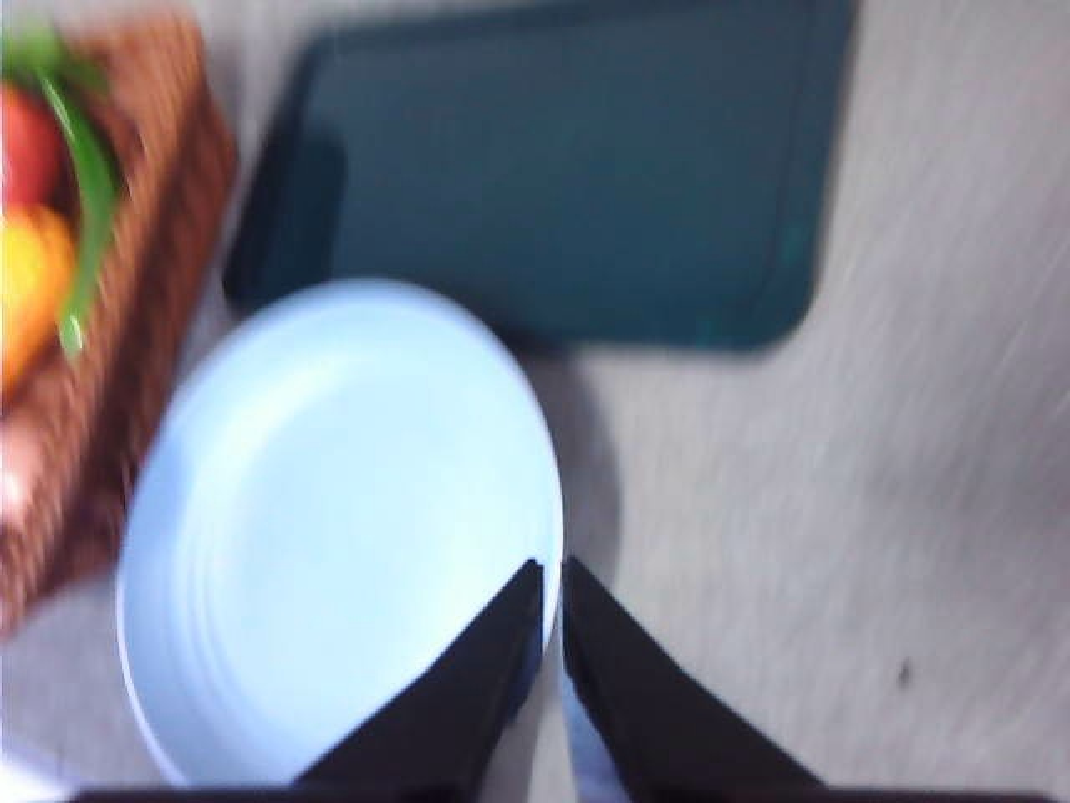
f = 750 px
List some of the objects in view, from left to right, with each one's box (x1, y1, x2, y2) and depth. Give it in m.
brown wicker basket: [0, 13, 236, 632], 0.297 m
red fruit: [0, 84, 62, 209], 0.343 m
orange fruit: [0, 206, 75, 393], 0.335 m
green chili pepper: [0, 23, 107, 90], 0.354 m
green chili pepper: [38, 74, 117, 356], 0.341 m
dark green tray: [226, 0, 851, 346], 0.280 m

